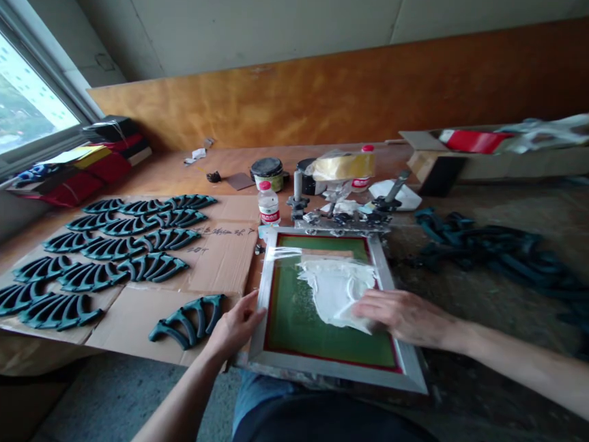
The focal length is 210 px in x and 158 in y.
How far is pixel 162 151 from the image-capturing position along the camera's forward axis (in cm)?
127.3

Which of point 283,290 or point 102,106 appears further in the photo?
point 102,106

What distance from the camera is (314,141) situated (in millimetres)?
1250

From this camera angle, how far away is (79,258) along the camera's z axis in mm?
582

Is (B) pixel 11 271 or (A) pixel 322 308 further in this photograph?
(B) pixel 11 271

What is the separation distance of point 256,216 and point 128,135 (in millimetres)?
1133

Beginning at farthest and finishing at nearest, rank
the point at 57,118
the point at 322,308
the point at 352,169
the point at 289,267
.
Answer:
the point at 57,118
the point at 289,267
the point at 322,308
the point at 352,169

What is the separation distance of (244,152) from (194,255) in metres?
0.944

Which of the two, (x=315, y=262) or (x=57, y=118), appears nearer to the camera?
(x=315, y=262)

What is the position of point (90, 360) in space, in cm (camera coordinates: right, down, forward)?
(-109.9, 101.4, 95.9)

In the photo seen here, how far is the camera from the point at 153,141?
1201mm

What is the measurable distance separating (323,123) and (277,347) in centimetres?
125.4

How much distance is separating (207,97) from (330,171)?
106.4cm

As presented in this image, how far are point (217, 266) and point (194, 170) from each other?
0.805 meters

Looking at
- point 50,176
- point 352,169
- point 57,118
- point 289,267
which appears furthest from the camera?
point 57,118

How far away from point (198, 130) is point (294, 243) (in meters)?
1.144

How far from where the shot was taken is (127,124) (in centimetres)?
103.5

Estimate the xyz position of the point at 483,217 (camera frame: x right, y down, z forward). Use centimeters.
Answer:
(57.0, -1.6, 79.5)

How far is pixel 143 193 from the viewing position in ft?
2.933

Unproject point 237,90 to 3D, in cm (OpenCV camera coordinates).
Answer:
(-27.3, -84.1, 94.4)

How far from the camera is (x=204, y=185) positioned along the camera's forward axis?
0.944 m

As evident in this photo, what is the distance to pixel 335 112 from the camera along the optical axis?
108.5cm

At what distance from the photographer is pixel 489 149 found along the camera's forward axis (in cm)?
77.1
